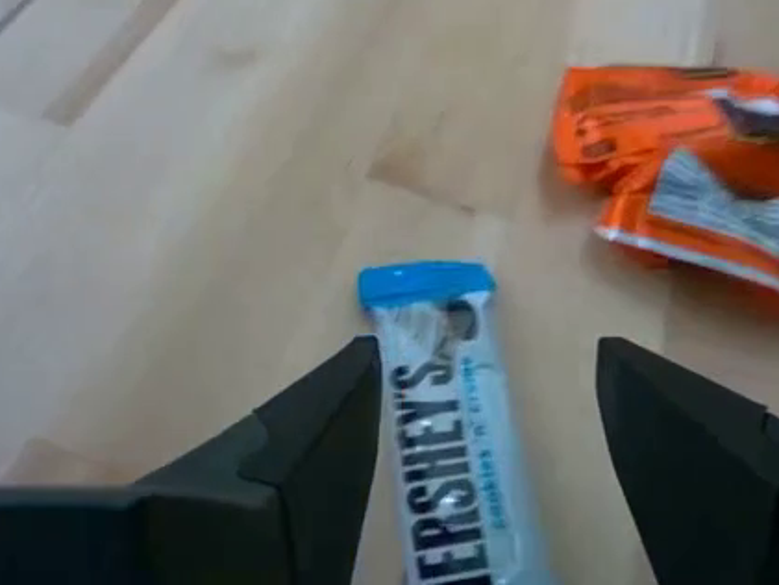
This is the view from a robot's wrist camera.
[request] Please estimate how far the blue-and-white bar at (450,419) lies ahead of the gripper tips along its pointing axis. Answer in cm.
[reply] 1.4
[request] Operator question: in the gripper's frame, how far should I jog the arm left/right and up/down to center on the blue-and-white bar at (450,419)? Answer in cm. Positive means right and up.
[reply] -0.7, -2.2
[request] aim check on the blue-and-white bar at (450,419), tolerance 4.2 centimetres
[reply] yep
